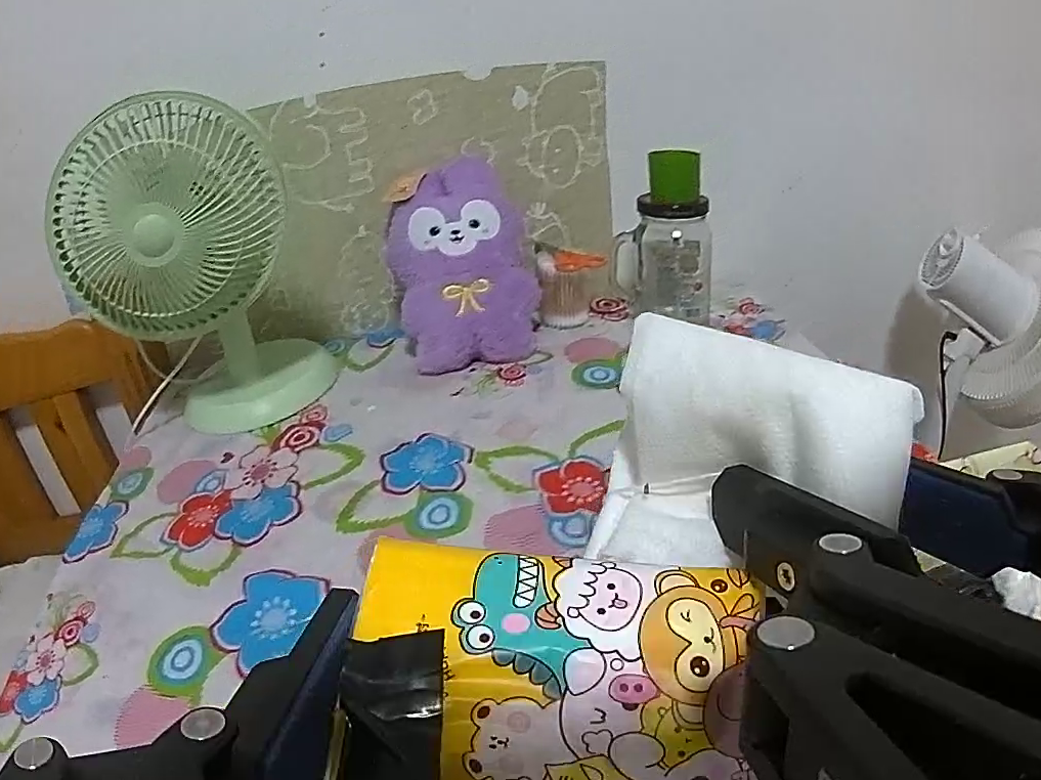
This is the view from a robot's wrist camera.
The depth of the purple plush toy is 58.1 centimetres.
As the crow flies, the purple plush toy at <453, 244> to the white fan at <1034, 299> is 71.8 centimetres.
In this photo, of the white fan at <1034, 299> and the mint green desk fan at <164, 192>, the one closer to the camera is the mint green desk fan.
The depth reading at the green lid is 55.0 centimetres.
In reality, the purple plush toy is 12.4 centimetres wide.
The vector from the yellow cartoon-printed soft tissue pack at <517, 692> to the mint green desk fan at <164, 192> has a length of 46.4 centimetres.
